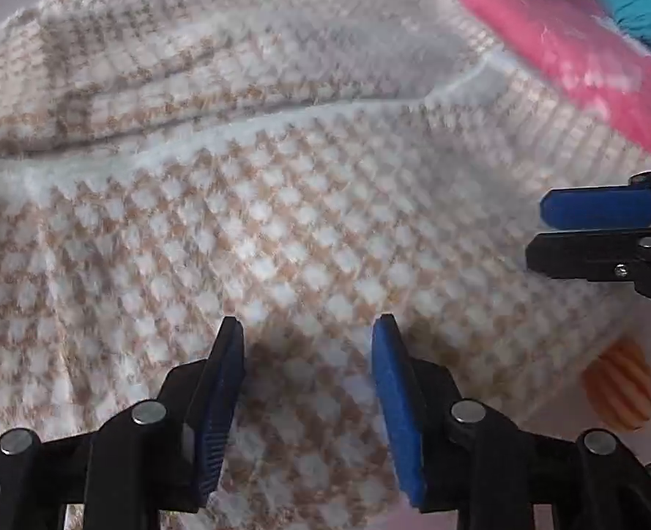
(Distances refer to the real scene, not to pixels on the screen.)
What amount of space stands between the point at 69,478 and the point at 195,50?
0.732ft

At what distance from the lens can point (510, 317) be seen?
0.156m

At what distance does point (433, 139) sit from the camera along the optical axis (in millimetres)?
218

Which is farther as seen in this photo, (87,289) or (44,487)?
(87,289)

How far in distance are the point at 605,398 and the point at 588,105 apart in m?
0.296

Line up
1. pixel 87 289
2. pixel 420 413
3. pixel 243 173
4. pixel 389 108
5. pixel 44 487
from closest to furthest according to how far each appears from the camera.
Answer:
pixel 44 487, pixel 420 413, pixel 87 289, pixel 243 173, pixel 389 108

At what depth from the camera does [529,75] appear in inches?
11.44

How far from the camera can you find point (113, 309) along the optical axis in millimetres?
137

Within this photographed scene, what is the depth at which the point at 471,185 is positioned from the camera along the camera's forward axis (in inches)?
8.11

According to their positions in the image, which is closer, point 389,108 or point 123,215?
point 123,215

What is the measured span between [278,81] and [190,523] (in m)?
0.196

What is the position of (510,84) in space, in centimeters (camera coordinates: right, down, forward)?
(13.5, -12.7, 28.6)

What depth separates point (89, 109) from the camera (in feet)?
0.615

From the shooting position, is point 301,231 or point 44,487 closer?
point 44,487

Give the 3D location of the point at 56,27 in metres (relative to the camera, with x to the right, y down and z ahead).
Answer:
(-0.165, -0.142, 0.210)

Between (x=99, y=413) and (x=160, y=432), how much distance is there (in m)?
0.057

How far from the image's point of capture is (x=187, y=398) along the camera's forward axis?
0.288ft

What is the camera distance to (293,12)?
0.255m

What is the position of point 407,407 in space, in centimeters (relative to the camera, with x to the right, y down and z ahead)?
(1.7, 2.9, 8.7)

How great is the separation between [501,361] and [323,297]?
6.7 cm

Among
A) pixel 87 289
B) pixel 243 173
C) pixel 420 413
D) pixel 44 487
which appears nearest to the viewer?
pixel 44 487

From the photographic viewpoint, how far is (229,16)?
238 millimetres

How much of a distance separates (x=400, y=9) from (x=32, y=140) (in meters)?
0.305
